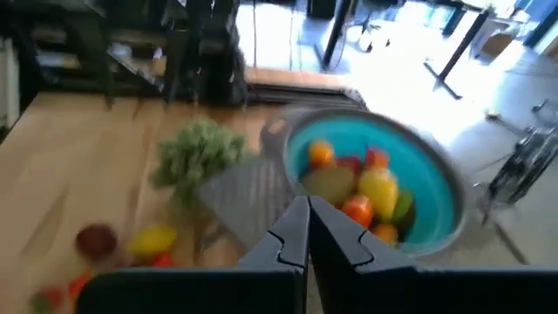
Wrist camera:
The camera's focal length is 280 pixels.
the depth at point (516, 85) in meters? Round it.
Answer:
3.4 m
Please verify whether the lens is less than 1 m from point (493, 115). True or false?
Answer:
false
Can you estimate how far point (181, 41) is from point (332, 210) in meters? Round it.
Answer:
0.3 m
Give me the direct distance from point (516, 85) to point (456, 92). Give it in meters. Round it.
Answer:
1.1 m
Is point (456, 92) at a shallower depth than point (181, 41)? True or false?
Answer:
false
